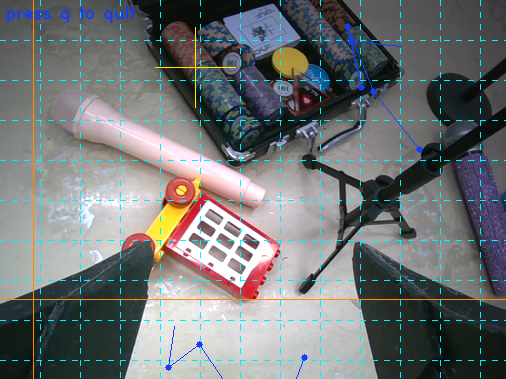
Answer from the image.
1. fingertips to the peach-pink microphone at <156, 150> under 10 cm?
No
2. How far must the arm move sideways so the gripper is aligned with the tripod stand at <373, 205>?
Right 10.5 cm
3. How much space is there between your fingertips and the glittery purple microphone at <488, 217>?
40.0 cm
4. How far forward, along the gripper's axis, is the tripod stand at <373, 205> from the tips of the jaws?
12.3 cm
